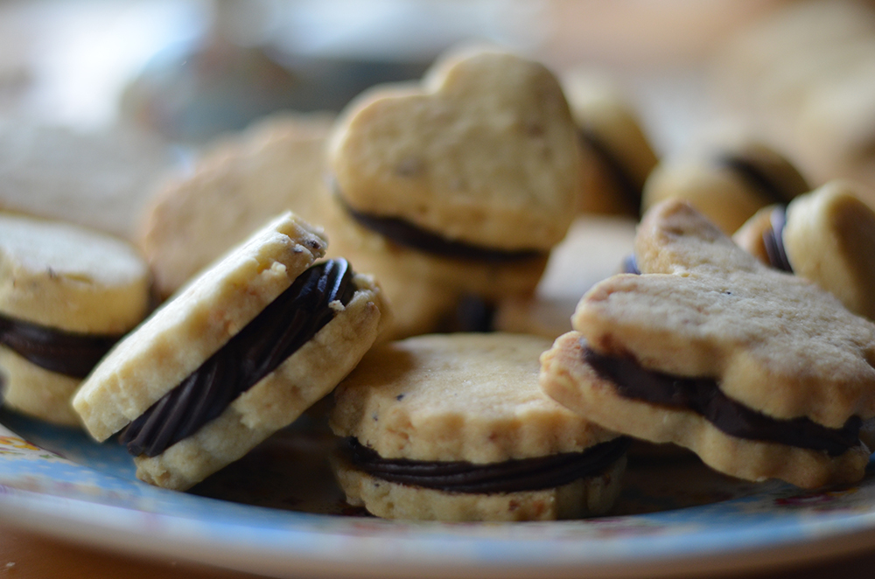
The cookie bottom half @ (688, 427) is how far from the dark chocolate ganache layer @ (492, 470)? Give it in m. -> 0.029
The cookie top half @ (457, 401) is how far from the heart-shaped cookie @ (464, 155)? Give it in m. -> 0.062
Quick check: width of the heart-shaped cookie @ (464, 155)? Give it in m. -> 0.048
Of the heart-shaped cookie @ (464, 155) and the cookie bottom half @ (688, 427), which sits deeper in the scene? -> heart-shaped cookie
